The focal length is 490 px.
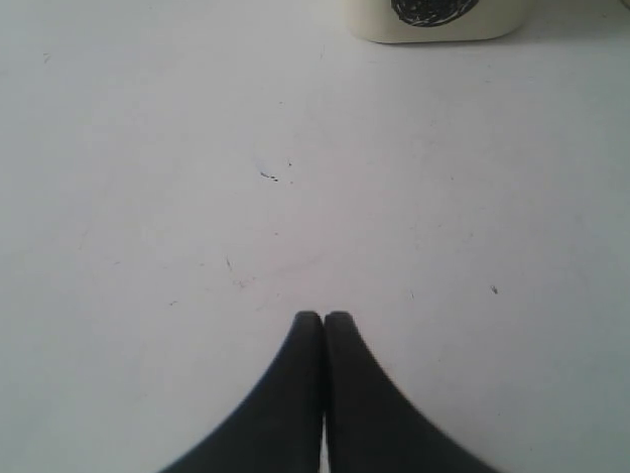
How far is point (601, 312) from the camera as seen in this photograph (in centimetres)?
23.6

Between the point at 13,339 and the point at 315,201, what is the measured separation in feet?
0.557

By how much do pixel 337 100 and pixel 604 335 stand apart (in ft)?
0.748

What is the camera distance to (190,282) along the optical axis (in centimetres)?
26.1

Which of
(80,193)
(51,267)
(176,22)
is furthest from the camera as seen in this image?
(176,22)

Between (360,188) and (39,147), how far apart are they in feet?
0.739

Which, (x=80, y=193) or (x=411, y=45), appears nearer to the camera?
(x=80, y=193)

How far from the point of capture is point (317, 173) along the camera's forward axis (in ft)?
1.019

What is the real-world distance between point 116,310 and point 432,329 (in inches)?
6.16

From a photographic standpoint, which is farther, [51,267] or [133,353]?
[51,267]

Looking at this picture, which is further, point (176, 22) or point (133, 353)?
point (176, 22)

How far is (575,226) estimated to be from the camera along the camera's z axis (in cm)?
27.1

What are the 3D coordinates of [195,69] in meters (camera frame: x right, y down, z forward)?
(-0.098, -0.137, 0.404)

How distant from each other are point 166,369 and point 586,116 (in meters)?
0.304

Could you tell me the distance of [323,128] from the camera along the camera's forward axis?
0.341 metres

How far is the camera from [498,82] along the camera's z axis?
0.364 m

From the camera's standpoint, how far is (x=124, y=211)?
11.78 inches

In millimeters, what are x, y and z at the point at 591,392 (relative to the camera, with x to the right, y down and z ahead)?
(115, 65, 212)

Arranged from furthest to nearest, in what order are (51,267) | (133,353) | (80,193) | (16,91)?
1. (16,91)
2. (80,193)
3. (51,267)
4. (133,353)

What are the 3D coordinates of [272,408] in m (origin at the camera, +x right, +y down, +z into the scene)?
(-0.006, 0.026, 0.078)

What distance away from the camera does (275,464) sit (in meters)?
0.062

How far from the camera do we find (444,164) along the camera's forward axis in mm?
310

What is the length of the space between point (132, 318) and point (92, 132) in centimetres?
16.9
